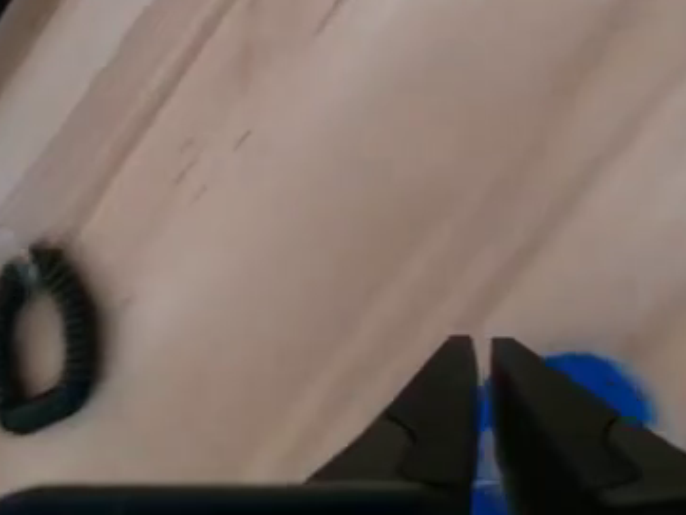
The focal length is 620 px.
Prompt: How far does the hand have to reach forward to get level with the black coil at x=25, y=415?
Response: 57 mm ahead.

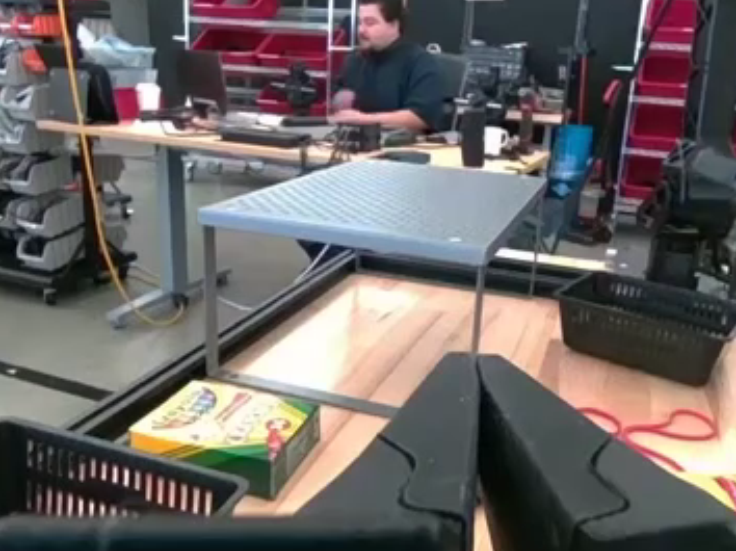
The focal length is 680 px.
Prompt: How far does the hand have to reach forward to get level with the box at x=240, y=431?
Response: 257 mm ahead.

